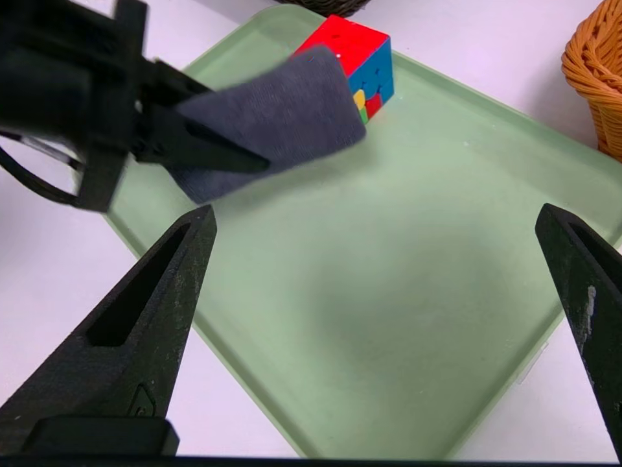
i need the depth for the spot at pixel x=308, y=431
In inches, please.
9.4 in or so.
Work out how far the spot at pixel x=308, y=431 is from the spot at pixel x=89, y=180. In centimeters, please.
My estimate is 17.3 cm.
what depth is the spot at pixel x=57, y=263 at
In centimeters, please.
Maybe 34.7 cm.
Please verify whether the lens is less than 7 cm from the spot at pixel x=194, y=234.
no
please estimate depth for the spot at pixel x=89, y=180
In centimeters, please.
I'd estimate 19.0 cm.
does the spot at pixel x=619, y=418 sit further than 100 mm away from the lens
no
